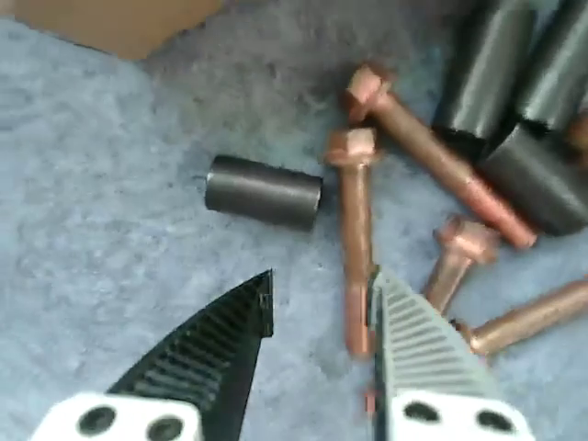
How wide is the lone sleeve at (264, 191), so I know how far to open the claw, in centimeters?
about 1.6 cm
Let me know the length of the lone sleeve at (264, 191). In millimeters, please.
about 33 mm
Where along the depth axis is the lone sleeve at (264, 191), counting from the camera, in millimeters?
about 117 mm
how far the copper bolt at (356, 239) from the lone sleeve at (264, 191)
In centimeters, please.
about 3.1 cm
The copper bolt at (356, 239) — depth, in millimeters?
about 125 mm
